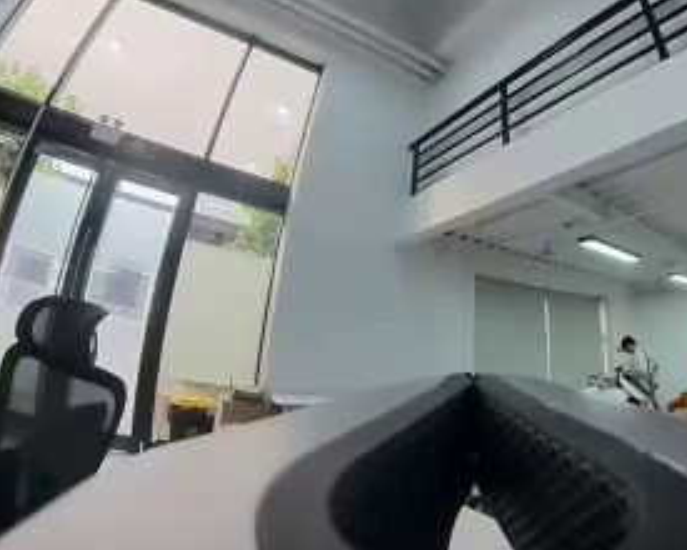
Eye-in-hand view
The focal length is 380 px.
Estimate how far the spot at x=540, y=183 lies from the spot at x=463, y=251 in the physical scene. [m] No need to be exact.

2.29 m

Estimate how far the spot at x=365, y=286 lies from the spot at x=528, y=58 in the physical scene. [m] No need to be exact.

2.92 m

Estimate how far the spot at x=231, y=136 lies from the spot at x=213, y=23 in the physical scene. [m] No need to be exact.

1.46 m

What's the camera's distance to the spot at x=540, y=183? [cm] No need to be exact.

245 cm

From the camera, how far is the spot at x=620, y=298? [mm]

6072 mm

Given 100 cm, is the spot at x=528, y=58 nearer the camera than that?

no

